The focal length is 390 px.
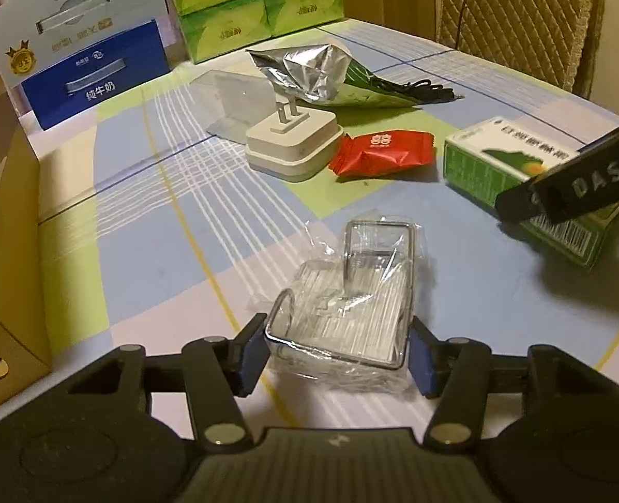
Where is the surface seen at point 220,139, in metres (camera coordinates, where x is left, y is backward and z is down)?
(0.083, -0.342, -0.102)

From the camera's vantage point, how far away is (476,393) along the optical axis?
0.073m

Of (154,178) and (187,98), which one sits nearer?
(154,178)

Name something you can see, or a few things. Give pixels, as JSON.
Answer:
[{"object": "clear wrapped packet", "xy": [349, 303]}]

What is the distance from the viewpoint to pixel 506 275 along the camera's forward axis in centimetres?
18.3

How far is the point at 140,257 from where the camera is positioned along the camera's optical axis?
243 mm

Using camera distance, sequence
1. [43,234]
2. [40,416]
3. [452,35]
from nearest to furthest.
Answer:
[40,416] < [43,234] < [452,35]

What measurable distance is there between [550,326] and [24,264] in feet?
1.066

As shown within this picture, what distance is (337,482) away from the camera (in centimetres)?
5.2

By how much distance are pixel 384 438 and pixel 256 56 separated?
16.23 inches

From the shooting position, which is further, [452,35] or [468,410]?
[452,35]

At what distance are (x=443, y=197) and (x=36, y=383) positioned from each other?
0.911 feet

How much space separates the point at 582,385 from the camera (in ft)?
0.229

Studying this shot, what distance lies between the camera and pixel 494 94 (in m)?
0.330

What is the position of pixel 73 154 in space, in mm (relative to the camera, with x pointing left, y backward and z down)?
(280, -386, -108)

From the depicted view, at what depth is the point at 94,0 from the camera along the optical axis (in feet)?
1.292

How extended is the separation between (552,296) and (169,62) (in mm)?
608

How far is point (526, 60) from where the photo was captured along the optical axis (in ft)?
2.263
